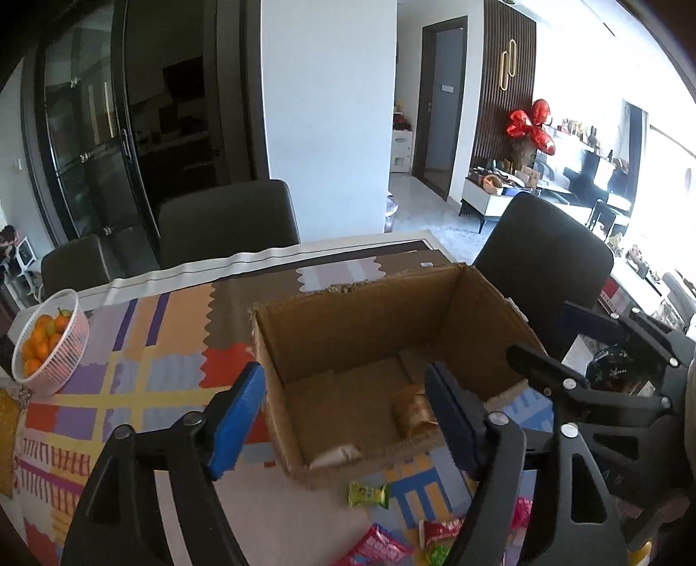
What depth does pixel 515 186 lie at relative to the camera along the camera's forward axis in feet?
6.08

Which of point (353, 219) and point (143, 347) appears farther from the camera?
point (353, 219)

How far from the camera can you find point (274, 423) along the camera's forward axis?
6.06 inches

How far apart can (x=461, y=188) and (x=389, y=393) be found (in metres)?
2.52

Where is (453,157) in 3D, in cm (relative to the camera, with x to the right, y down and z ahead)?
(109.0, -138.5, 225.7)

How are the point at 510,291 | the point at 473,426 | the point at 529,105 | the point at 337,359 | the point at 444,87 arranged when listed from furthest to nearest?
the point at 444,87 > the point at 529,105 > the point at 510,291 > the point at 337,359 > the point at 473,426

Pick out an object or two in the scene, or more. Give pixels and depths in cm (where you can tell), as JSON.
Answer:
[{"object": "pale snack packet", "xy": [337, 456]}, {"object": "patterned tablecloth", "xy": [144, 374], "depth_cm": 32.0}, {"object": "cardboard box", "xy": [365, 340], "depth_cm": 30.6}, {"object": "green packet", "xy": [369, 495], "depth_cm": 21.8}]

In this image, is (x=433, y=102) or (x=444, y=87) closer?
(x=444, y=87)

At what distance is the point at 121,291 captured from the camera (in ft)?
1.51

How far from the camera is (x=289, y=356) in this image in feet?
0.93

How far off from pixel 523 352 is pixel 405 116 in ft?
12.47

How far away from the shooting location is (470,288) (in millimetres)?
276

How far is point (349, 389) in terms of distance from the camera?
31.9 centimetres

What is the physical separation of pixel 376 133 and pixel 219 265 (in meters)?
1.01

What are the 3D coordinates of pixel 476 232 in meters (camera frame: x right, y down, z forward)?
(1.192, -0.571, 2.161)

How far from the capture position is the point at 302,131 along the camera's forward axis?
1028 millimetres

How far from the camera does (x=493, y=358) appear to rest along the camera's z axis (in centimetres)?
25.9

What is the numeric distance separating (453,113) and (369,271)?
10.021ft
